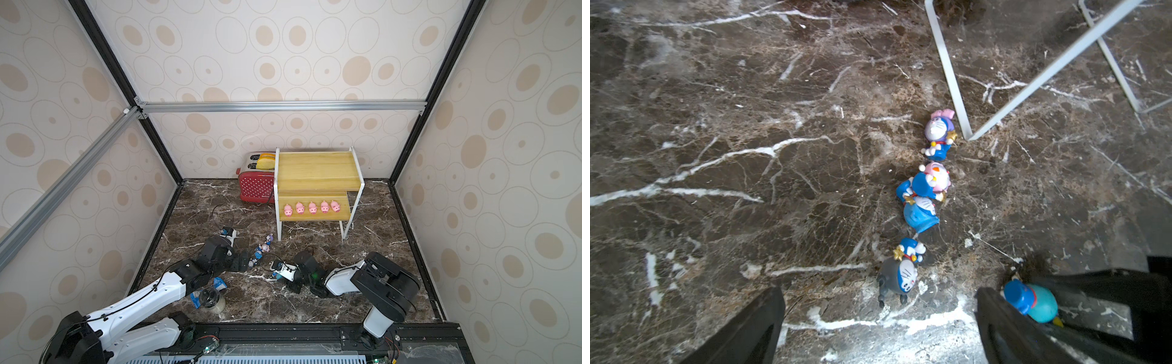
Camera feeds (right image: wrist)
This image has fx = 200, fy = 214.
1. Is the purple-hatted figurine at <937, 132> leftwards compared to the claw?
No
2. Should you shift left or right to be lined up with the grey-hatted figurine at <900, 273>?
right
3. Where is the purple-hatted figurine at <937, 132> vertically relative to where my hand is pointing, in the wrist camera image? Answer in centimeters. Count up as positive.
3.6
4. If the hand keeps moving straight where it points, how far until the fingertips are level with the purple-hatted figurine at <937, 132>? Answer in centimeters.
14.4
